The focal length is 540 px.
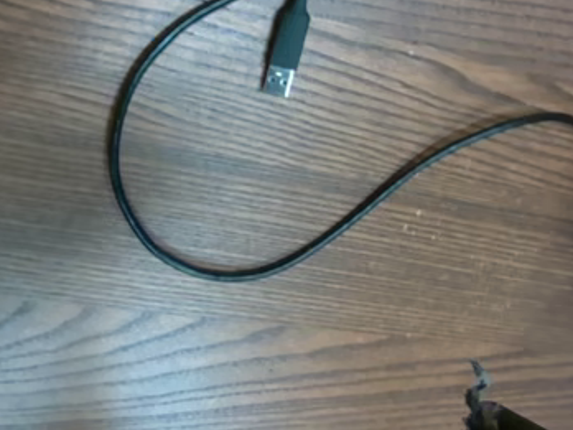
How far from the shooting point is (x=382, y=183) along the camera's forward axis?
0.301m

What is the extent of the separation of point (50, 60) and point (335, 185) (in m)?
0.154

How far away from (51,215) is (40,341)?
2.81 inches

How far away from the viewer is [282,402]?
1.076ft

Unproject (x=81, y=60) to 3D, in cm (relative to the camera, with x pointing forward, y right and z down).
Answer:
(23.1, -9.2, -6.9)

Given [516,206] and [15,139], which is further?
[516,206]

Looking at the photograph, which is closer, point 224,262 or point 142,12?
point 142,12

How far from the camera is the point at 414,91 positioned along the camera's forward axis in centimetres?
28.9

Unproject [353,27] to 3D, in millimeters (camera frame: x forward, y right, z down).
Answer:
(268, 31, -90)

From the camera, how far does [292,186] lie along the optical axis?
28.4 centimetres

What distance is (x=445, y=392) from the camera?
1.207ft

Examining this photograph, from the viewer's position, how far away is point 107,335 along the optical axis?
27.6cm

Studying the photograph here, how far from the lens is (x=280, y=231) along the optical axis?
290mm

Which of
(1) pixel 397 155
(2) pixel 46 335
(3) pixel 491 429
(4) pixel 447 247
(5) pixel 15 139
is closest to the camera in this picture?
(3) pixel 491 429

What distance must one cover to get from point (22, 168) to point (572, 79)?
294 millimetres

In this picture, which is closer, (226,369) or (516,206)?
(226,369)

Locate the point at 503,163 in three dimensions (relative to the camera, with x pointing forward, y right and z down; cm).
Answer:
(32.2, 12.0, -2.8)

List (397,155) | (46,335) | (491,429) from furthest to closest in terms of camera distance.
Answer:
(397,155) → (46,335) → (491,429)

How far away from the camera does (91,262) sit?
0.855ft

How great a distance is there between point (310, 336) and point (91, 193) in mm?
152

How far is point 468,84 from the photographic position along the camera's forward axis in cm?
29.9

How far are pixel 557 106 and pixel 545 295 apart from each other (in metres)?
0.122

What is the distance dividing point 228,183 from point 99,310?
95 mm
